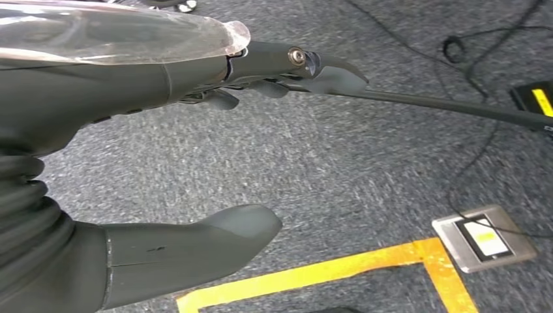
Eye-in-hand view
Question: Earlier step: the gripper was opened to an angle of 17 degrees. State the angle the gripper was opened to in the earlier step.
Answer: The gripper was opened to 17 degrees.

Question: Distance of the spot at 410,59 from the lens, in inches?
Answer: 24.8 inches

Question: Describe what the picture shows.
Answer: A dark robotic hand or gripper reaches over a grey carpet marked with yellow-orange tape, with a silver square fitting and some black cables on the floor.

Question: How far is the metal floor socket at 482,238 from me, looking through this camera, in inches?
Answer: 21.8 inches

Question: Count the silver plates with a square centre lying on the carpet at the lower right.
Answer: One

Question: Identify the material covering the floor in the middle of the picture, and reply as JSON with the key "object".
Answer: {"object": "grey carpet"}

